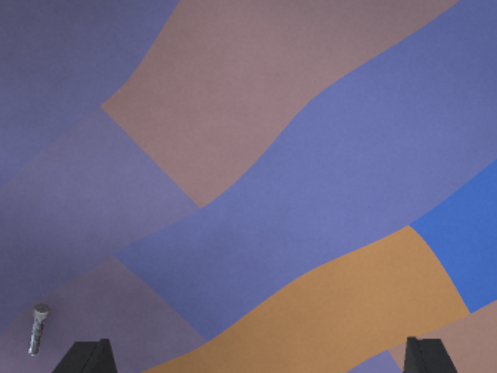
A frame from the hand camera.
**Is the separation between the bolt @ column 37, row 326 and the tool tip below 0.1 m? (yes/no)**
no

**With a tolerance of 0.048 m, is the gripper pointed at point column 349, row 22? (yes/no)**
no

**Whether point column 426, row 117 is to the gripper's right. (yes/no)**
yes

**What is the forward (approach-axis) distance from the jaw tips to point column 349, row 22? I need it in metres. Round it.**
0.08 m

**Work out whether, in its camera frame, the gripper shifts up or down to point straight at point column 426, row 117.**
up

